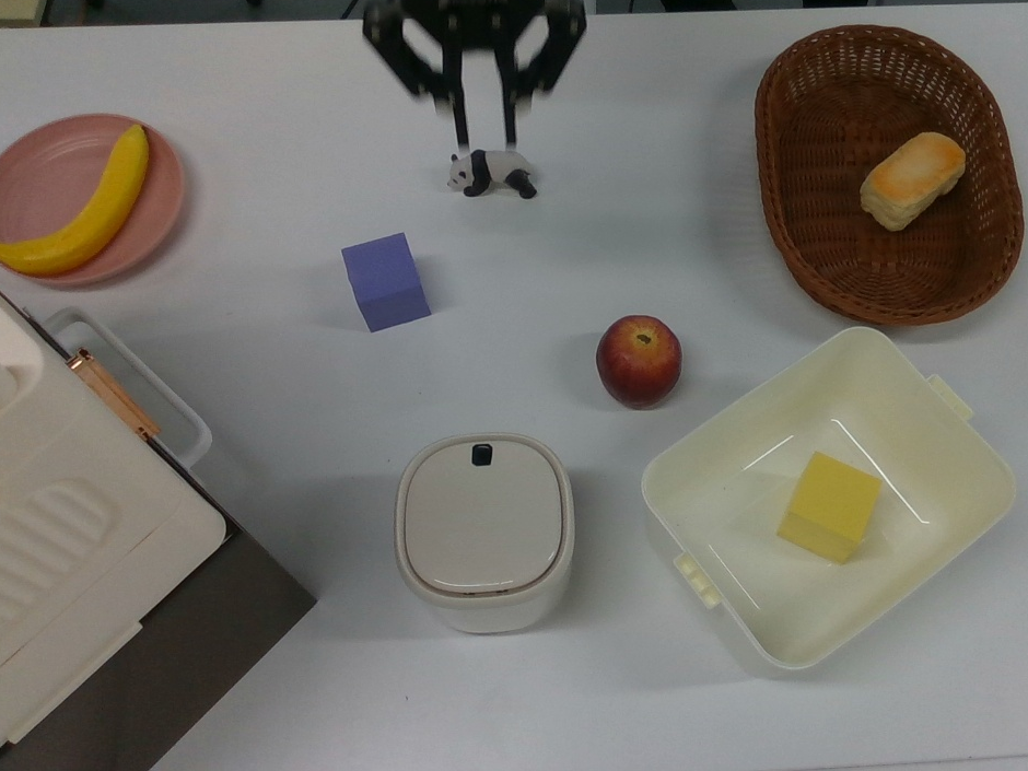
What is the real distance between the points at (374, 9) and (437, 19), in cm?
4.0
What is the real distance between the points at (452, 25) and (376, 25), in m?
0.045
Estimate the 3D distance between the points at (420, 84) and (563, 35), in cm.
9.6
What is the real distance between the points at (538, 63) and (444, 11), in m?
0.076
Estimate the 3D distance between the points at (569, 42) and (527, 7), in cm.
3.4
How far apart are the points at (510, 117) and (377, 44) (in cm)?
9.6
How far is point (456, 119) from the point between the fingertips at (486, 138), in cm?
3.2
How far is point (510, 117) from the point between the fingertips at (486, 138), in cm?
3.2
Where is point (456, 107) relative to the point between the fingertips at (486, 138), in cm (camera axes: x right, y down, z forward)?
-1.5, -1.1, -3.5
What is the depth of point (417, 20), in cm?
57.9
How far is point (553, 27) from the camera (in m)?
0.592
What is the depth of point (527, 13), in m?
0.582
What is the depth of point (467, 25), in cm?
58.4
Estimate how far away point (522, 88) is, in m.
0.622
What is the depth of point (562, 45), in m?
0.599
